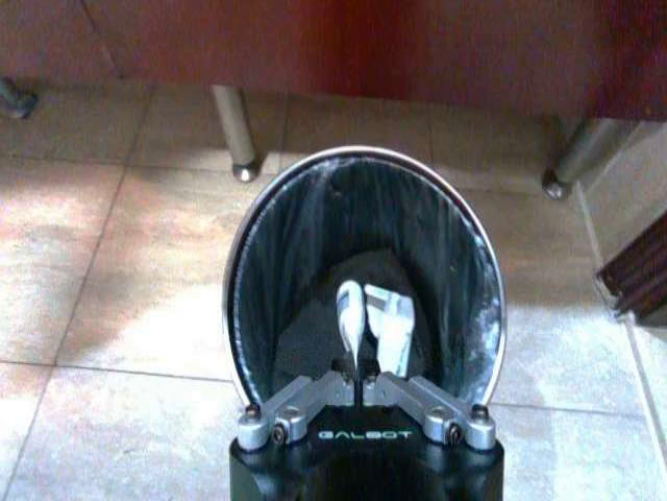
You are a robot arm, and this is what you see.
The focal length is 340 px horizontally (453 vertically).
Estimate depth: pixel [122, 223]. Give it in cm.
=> 62.8 cm
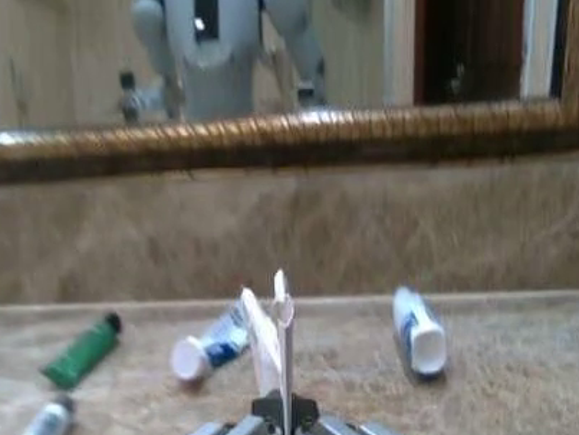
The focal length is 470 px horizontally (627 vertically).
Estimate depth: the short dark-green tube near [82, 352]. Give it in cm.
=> 46.8 cm
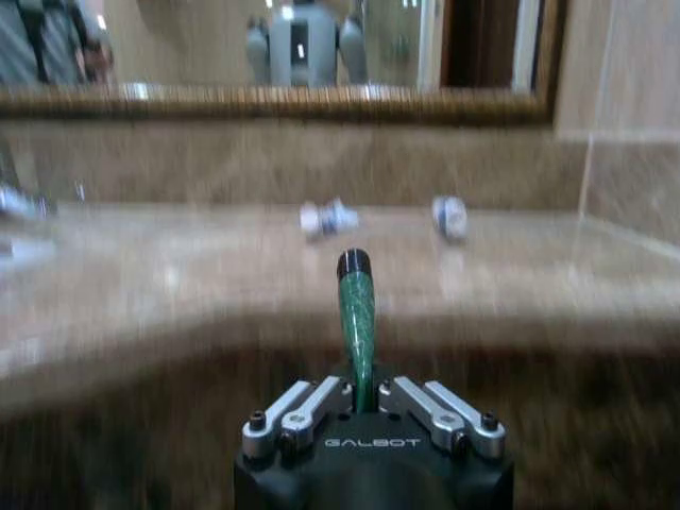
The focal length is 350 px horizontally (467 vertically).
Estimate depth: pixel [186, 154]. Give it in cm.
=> 69.7 cm
